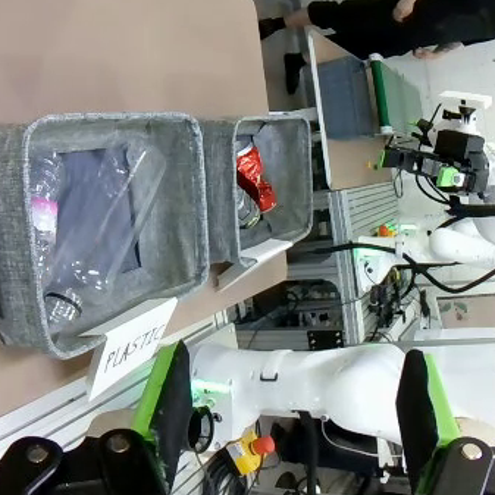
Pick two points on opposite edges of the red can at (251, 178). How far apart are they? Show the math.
Actual span ≈ 11.6 cm
Edge pixels: (241, 150), (265, 212)
Span in the image = √((265 − 241)² + (212 − 150)²) = 66 px
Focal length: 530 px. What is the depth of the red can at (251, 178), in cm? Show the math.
Distance = focal length × actual span ÷ span in the image = 530 × 11.6 ÷ 66 = 93.2 cm
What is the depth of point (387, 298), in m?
2.067
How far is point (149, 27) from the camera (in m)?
0.741
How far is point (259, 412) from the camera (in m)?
0.966
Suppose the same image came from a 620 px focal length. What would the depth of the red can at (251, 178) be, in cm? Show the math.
Distance = focal length × actual span ÷ span in the image = 620 × 11.6 ÷ 66 = 109.0 cm
